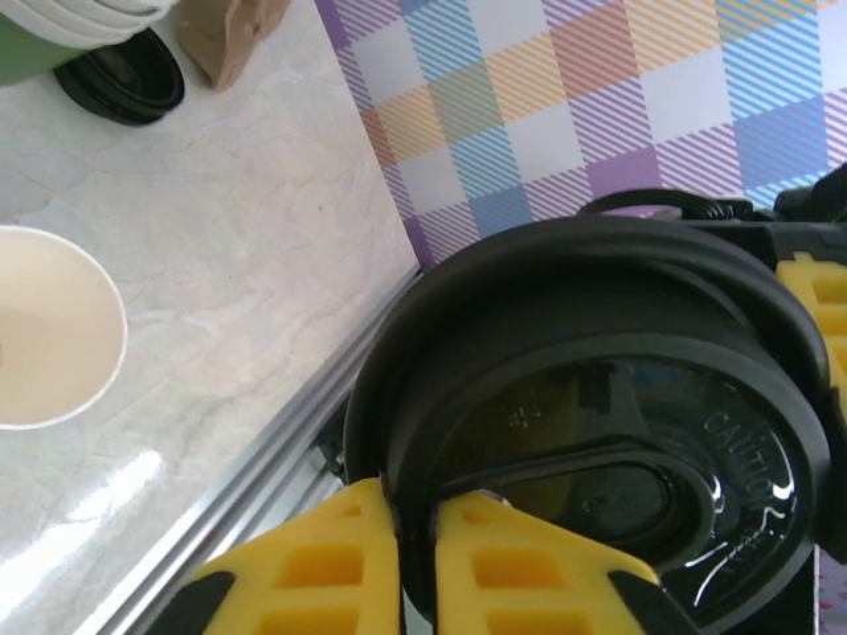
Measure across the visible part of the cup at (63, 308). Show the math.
Actual span ≈ 8.4 cm
Edge pixels: (63, 238), (63, 420)
Span in the image = 420 - 238 = 182 px
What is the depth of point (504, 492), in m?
0.090
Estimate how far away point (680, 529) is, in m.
0.090
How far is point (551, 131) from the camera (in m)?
0.701
